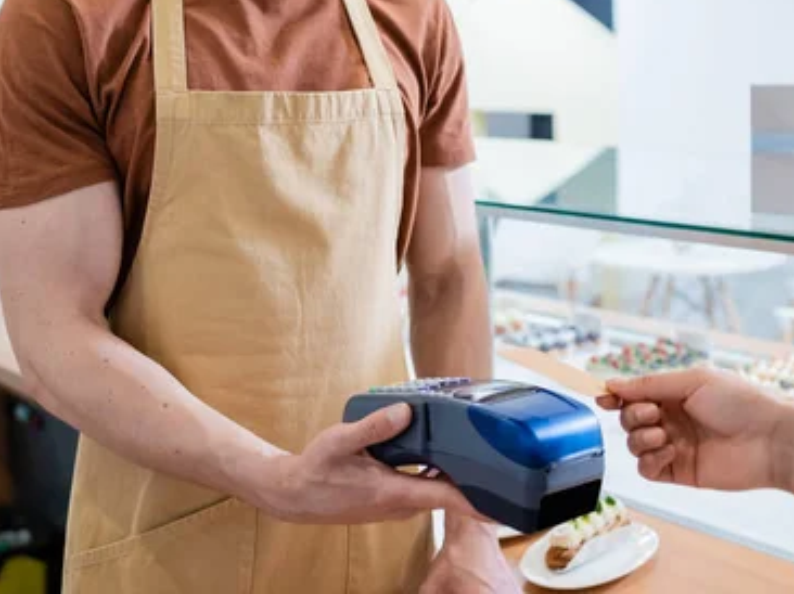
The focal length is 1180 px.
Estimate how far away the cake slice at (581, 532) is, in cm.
139.4
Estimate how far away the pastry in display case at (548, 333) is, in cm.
228.7
